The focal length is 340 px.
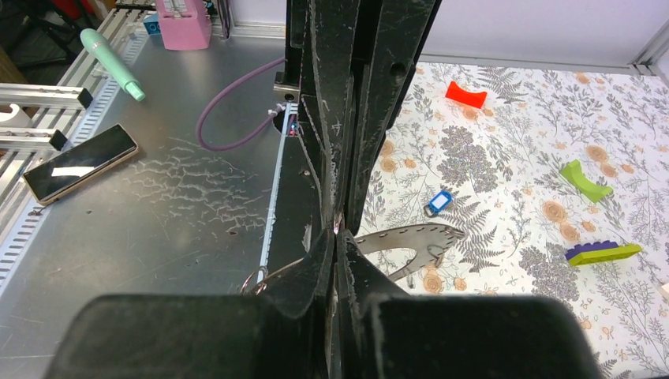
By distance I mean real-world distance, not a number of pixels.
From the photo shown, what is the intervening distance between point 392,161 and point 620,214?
0.39 m

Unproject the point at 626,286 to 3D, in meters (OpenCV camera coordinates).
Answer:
(0.426, 0.137, 0.497)

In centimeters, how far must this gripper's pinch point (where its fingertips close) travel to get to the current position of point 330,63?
7.6

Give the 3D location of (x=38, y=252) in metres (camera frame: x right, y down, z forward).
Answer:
(-0.432, 0.085, 0.487)

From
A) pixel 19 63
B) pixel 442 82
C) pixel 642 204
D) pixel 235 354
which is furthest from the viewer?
pixel 19 63

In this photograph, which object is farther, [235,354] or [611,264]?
[611,264]

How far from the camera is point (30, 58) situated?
1.91 m

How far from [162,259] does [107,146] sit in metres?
0.24

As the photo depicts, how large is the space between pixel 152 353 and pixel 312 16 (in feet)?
0.47

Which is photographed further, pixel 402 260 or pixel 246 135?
pixel 246 135

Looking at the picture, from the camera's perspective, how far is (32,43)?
1.98 meters

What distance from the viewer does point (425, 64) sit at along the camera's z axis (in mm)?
759

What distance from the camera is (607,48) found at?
0.83 metres

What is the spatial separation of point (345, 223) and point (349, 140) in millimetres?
40

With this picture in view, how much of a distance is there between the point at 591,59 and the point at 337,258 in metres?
1.05

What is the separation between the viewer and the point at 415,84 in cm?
71.9

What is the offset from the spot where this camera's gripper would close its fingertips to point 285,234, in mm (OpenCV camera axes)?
(-78, 44, 366)

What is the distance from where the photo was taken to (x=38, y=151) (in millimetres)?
581

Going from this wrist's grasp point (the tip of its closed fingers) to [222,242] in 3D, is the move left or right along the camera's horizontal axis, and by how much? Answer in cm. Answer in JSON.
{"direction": "left", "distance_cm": 17.1}

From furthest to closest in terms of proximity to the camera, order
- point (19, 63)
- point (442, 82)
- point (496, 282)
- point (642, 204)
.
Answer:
point (19, 63) → point (442, 82) → point (642, 204) → point (496, 282)

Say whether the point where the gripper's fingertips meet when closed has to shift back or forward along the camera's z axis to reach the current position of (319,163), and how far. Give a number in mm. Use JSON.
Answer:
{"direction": "forward", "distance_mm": 45}

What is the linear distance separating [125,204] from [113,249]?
76mm

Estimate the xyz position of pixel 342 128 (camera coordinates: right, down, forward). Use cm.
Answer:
(0.2, -3.0, 15.9)

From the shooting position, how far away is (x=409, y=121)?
65.9 centimetres

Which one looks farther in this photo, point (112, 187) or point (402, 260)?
point (112, 187)

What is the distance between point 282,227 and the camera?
0.52m

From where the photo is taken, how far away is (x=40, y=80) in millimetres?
1807
